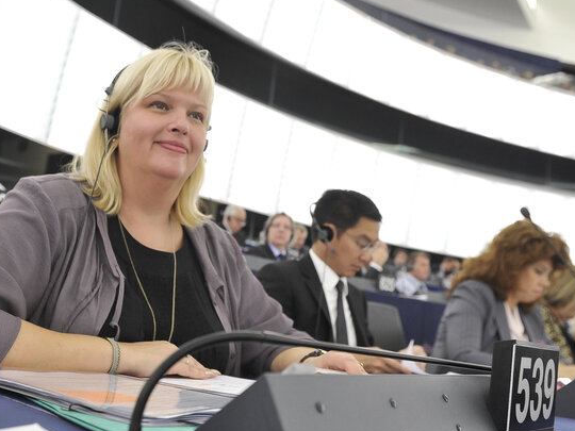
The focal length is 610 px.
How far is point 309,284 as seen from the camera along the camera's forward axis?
249 cm

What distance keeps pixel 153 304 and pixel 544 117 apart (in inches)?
560

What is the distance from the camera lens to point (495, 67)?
13.7m

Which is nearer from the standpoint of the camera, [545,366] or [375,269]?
[545,366]

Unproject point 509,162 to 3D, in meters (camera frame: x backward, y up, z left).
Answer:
(-13.93, 1.20, -5.01)

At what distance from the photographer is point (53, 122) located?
6958mm

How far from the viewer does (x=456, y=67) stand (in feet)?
43.2

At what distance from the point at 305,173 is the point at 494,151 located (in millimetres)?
5090

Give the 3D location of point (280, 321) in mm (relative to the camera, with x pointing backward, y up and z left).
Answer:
(-1505, -266, 18)

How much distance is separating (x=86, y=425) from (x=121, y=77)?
102 centimetres

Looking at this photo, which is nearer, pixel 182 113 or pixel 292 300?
pixel 182 113

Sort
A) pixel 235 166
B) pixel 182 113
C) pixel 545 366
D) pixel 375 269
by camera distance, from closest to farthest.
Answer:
pixel 545 366, pixel 182 113, pixel 375 269, pixel 235 166

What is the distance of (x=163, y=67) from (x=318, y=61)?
1001 centimetres

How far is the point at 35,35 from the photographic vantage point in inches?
263

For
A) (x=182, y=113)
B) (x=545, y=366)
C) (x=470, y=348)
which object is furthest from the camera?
(x=470, y=348)

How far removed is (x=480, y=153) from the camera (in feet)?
45.0

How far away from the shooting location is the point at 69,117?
711 centimetres

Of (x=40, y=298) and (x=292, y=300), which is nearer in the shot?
(x=40, y=298)

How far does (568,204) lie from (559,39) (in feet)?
13.1

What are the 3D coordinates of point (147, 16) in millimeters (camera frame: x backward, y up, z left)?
(-8370, 2751, 1938)

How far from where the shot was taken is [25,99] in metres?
6.62

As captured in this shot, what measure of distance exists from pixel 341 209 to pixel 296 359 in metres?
1.37

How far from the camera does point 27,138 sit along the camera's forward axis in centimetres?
669
